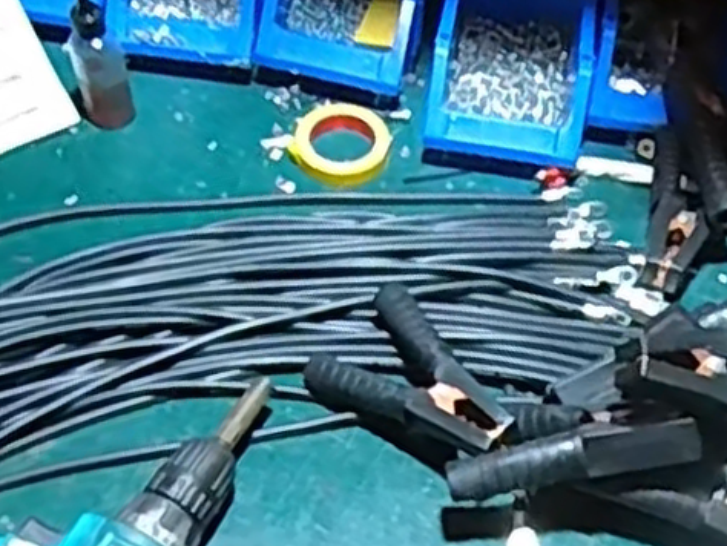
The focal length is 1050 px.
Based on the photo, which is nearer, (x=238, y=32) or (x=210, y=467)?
(x=210, y=467)

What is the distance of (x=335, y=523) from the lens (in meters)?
0.607

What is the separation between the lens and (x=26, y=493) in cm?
61.6

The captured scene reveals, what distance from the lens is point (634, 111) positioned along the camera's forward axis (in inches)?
31.64

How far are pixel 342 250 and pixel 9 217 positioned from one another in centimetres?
23.6

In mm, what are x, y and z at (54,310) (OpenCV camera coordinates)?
(-199, 25, 692)

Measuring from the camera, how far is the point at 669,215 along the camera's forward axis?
722 millimetres

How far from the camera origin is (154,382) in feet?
2.166

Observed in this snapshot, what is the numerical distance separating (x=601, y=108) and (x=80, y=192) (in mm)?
389

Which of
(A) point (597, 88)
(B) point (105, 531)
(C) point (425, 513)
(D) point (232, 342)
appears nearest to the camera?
(B) point (105, 531)

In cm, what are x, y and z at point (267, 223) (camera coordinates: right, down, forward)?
(-6.7, -3.4, 74.6)

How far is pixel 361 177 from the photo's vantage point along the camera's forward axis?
30.68 inches

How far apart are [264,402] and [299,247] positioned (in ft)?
0.425

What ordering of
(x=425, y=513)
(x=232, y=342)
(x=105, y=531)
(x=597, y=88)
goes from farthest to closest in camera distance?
(x=597, y=88) > (x=232, y=342) > (x=425, y=513) > (x=105, y=531)

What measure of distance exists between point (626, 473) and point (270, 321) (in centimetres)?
24.7

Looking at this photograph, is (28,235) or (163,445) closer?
(163,445)

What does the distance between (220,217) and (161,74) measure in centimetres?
13.2

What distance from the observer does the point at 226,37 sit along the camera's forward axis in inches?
32.39

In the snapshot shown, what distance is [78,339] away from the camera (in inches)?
26.65

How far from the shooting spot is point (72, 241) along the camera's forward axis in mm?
737

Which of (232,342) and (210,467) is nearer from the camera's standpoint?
(210,467)

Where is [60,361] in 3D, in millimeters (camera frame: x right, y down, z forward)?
(-189, 56, 668)

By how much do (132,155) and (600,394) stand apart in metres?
0.392
